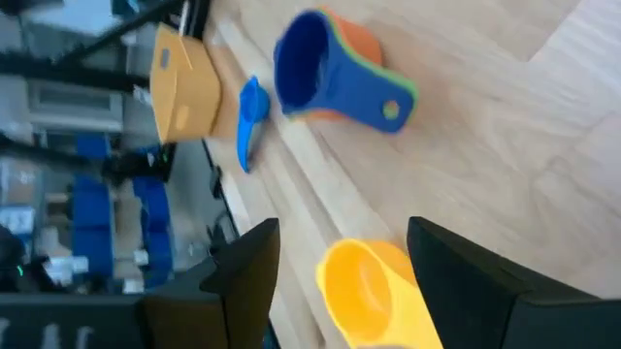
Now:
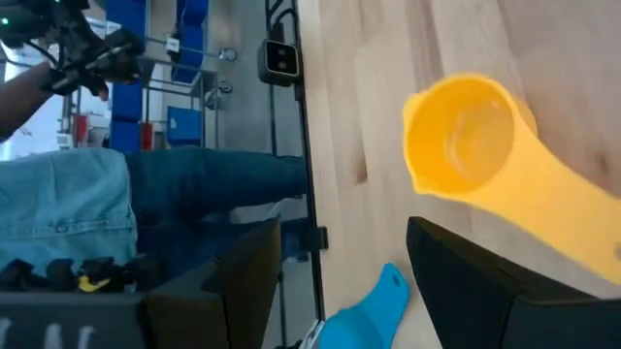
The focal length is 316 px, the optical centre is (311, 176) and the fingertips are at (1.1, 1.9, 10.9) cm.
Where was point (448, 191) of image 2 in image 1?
[372, 338]
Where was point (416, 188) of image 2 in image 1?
[350, 345]
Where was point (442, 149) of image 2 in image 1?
[361, 297]
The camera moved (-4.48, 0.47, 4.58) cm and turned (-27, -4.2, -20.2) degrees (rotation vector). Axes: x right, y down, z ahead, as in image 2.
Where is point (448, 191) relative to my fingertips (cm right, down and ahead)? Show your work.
In image 1: (372, 338)
Lens distortion: small
Without the rotation = (372, 338) rotated by (27, 4.2, 20.2) degrees = (358, 193)
Parallax in x = 358 − 448 = -90 px
Pixels from centre = 358 − 311 = 47 px
Depth = (focal length × move right − pixels from centre × move ahead) ÷ parallax = (316 × (-4.48) − 47 × 4.58) ÷ (-90) = (-1415.68 − 215.26) ÷ (-90) = -1630.94 ÷ (-90) = 18.1 cm
Right of the camera = (x − centre x) × depth ÷ focal length = (448 − 311) × 18.1 ÷ 316 = 7.8 cm
Down from the camera = (y − centre y) × depth ÷ focal length = (191 − 176) × 18.1 ÷ 316 = 0.9 cm
From the fingertips = (right, down, depth) − fingertips = (7.8, 0.9, 18.1) − (1.1, 1.9, 10.9) = (6.7, -1.0, 7.2) cm
If I closed now, would that point be between the fingertips? no
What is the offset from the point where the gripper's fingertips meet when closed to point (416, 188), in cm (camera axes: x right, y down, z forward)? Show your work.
In image 1: (350, 345)
Lens distortion: small
Without the rotation = (350, 345) rotated by (27, 4.2, 20.2) degrees = (338, 192)
Parallax in x = 338 − 416 = -78 px
Pixels from centre = 338 − 311 = 27 px
Depth = (focal length × move right − pixels from centre × move ahead) ÷ parallax = (316 × (-4.48) − 27 × 4.58) ÷ (-78) = (-1415.68 − 123.66) ÷ (-78) = -1539.34 ÷ (-78) = 19.7 cm
Right of the camera = (x − centre x) × depth ÷ focal length = (416 − 311) × 19.7 ÷ 316 = 6.5 cm
Down from the camera = (y − centre y) × depth ÷ focal length = (188 − 176) × 19.7 ÷ 316 = 0.7 cm
From the fingertips = (right, down, depth) − fingertips = (6.5, 0.7, 19.7) − (1.1, 1.9, 10.9) = (5.4, -1.2, 8.8) cm
If I closed now, would that point be between the fingertips? no
